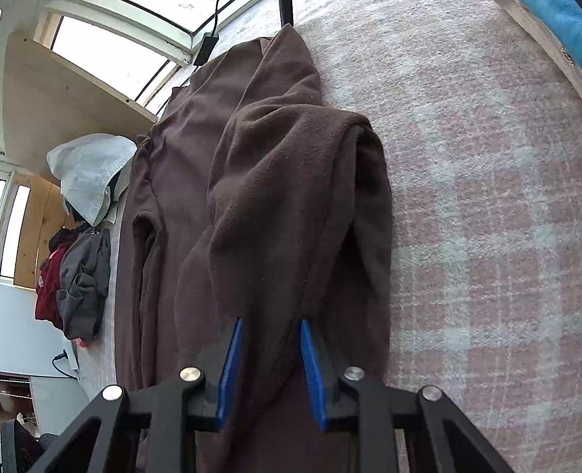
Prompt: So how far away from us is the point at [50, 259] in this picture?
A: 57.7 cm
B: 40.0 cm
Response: B

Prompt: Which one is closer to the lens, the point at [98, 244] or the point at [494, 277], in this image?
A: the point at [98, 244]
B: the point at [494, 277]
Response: B

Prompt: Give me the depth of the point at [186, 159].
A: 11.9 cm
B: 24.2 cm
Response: B

